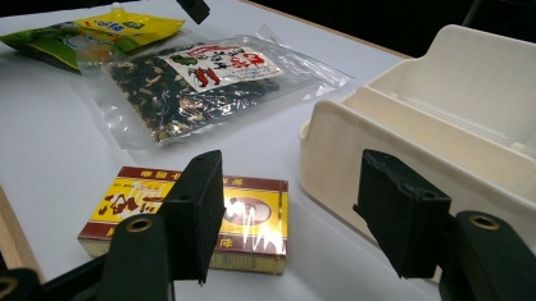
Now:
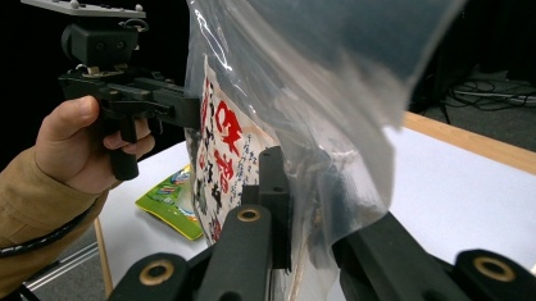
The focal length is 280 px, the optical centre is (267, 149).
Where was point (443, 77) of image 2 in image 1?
hidden
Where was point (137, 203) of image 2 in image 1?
[1, 38]
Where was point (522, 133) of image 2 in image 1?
hidden
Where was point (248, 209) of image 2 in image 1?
on the gripper
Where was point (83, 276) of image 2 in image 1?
out of view
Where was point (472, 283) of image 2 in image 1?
on the gripper
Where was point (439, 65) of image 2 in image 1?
hidden
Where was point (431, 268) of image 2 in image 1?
on the gripper
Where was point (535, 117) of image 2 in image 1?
hidden
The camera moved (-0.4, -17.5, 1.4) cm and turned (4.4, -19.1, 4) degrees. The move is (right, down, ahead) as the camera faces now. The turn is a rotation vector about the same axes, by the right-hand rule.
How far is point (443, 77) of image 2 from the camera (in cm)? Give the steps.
Same point in image 1: hidden, so can't triangulate
Estimated depth ≈ 160.4 cm
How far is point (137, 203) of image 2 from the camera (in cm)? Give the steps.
Same point in image 1: (1, 38)
Lens distortion: small
With the camera's turn undone = (1, 38) rotated by (-4.4, 19.1, -4) degrees = (139, 94)
Parallax in y = 94 - 203 = -109 px
Pixels from centre = 94 - 149 = -55 px
Depth = (focal length × move down - pixels from centre × move ahead) / parallax = (280 × (-17.5) - (-55) × 1.4) / (-109) = (-4900 - (-77)) / (-109) = -4823 / (-109) = 44.2 cm
